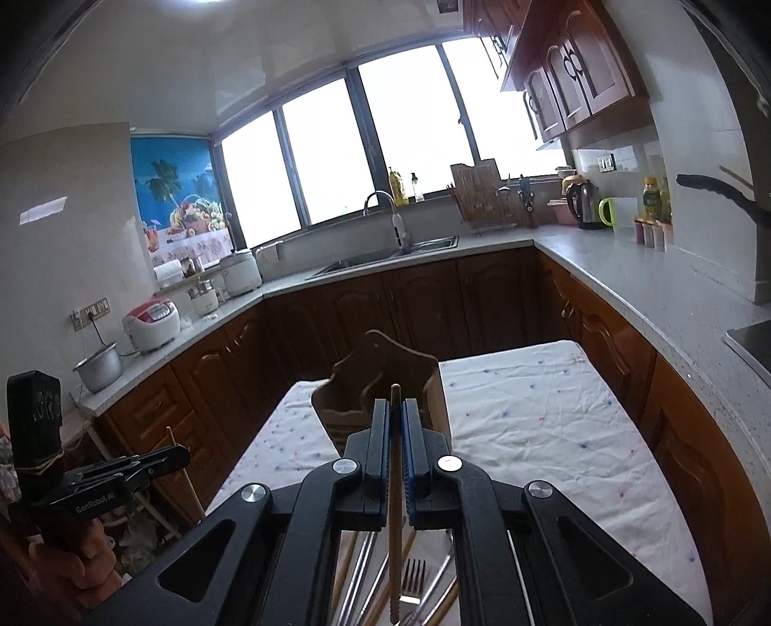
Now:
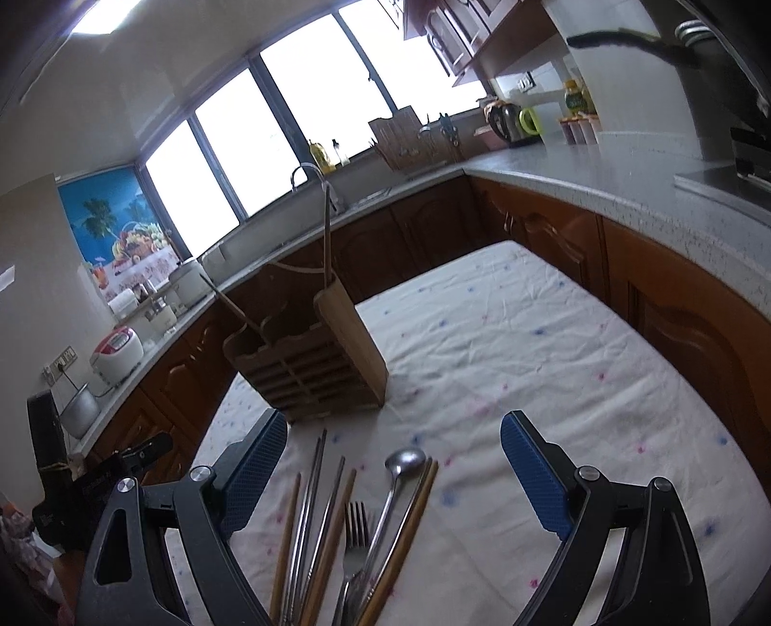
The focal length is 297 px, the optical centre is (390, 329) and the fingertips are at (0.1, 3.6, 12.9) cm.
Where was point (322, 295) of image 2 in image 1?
[430, 384]
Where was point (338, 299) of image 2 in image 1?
[437, 386]
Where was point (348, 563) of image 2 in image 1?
[402, 606]
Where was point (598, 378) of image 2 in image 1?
[619, 495]
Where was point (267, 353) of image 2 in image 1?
[359, 416]
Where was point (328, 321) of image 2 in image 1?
[430, 409]
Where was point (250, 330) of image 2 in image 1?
[338, 384]
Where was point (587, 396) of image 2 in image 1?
[608, 508]
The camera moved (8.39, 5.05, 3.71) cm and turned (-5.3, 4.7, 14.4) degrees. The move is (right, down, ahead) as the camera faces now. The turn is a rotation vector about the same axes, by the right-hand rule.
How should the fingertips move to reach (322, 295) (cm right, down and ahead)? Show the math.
Same point in image 1: (430, 384)
Lens distortion: small
With the camera's turn undone = (430, 384) rotated by (5.3, -4.7, -14.4) degrees = (414, 348)
Parallax in x = 414 - 322 = 92 px
Pixels from centre = 414 - 390 = 24 px
Depth = (focal length * move right - pixels from centre * move ahead) / parallax = (297 * 8.39 - 24 * 3.71) / 92 = (2491.83 - 89.04) / 92 = 2402.79 / 92 = 26.1 cm
Right of the camera = (x - centre x) * depth / focal length = (322 - 390) * 26.1 / 297 = -6.0 cm
Down from the camera = (y - centre y) * depth / focal length = (295 - 329) * 26.1 / 297 = -3.0 cm
Offset = (right, down, depth) - fingertips = (-6.0, -3.0, 26.1) - (0.1, 3.6, 12.9) = (-6.1, -6.6, 13.2) cm
Between the fingers? no
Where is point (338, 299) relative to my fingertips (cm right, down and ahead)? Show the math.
Same point in image 1: (437, 386)
Lens distortion: small
With the camera's turn undone = (437, 386) rotated by (5.3, -4.7, -14.4) degrees = (421, 348)
Parallax in x = 421 - 338 = 83 px
Pixels from centre = 421 - 390 = 31 px
Depth = (focal length * move right - pixels from centre * move ahead) / parallax = (297 * 8.39 - 31 * 3.71) / 83 = (2491.83 - 115.01) / 83 = 2376.82 / 83 = 28.6 cm
Right of the camera = (x - centre x) * depth / focal length = (338 - 390) * 28.6 / 297 = -5.0 cm
Down from the camera = (y - centre y) * depth / focal length = (299 - 329) * 28.6 / 297 = -2.9 cm
Offset = (right, down, depth) - fingertips = (-5.0, -2.9, 28.6) - (0.1, 3.6, 12.9) = (-5.1, -6.5, 15.7) cm
Between the fingers? no
